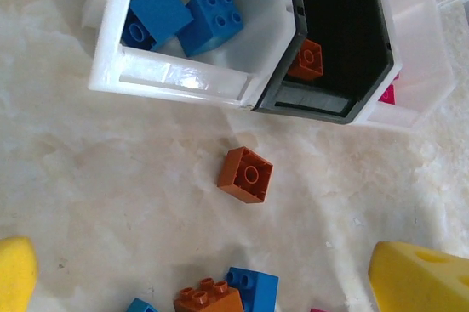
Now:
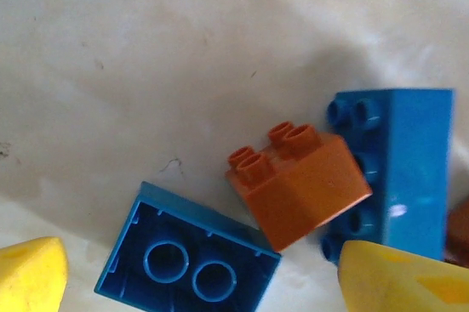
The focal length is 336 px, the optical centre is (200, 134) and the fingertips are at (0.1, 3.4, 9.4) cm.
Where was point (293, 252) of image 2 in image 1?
out of view
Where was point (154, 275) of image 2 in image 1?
out of view
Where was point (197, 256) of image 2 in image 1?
out of view
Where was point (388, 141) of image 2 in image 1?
[254, 296]
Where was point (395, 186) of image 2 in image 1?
out of view
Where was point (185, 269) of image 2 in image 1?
out of view
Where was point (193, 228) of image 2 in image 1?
out of view
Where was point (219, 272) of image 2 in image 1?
out of view
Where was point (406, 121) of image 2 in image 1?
[261, 288]
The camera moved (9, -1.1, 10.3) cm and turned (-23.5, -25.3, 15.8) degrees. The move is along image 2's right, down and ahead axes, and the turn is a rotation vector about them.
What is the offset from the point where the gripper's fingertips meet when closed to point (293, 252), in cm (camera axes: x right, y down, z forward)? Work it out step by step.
In image 1: out of view, so can't triangulate
Estimated depth ≈ 12.6 cm
Right of the camera = (x - centre x) * depth / focal length = (293 - 200) * 12.6 / 336 = 3.5 cm
Down from the camera = (y - centre y) * depth / focal length = (252 - 134) * 12.6 / 336 = 4.4 cm
Offset = (right, down, depth) - fingertips = (3.5, 4.4, 12.6) - (0.1, 3.4, 9.4) = (3.4, 1.0, 3.2) cm
If I closed now, would that point be between the fingertips? no
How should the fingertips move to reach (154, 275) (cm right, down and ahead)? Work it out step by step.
In image 1: out of view, so can't triangulate
Estimated depth ≈ 9.8 cm
Right of the camera = (x - centre x) * depth / focal length = (154 - 200) * 9.8 / 336 = -1.3 cm
Down from the camera = (y - centre y) * depth / focal length = (275 - 134) * 9.8 / 336 = 4.1 cm
Offset = (right, down, depth) - fingertips = (-1.3, 4.1, 9.8) - (0.1, 3.4, 9.4) = (-1.4, 0.7, 0.4) cm
If I closed now, would that point be between the fingertips? yes
